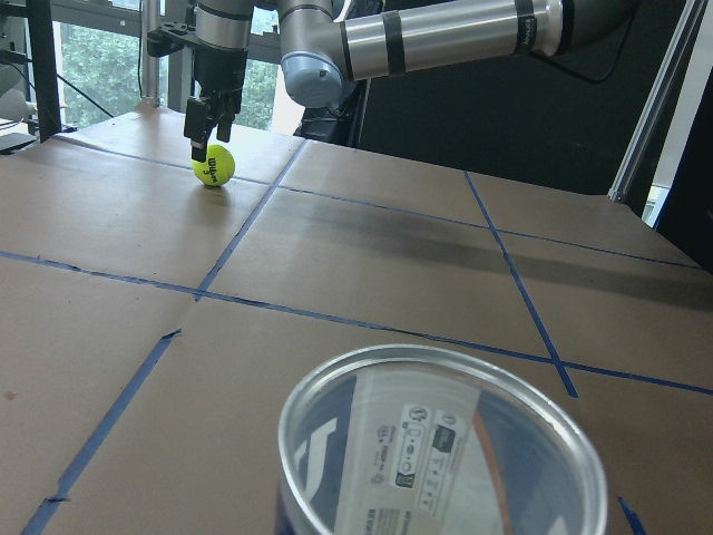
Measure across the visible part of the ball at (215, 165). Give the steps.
Actual span ≈ 6.3 cm
Endpoints: (201, 180), (229, 152)
Span in pixels = √((229 − 201)² + (180 − 152)²) = 40 px
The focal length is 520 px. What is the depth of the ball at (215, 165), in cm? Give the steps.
Distance = focal length × actual span / span in pixels = 520 × 6.3 / 40 = 81.9 cm
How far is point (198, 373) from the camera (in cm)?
44.5
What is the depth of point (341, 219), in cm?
84.0
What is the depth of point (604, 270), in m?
0.861
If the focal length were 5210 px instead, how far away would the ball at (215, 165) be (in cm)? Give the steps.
Distance = focal length × actual span / span in pixels = 5210 × 6.3 / 40 = 820.6 cm
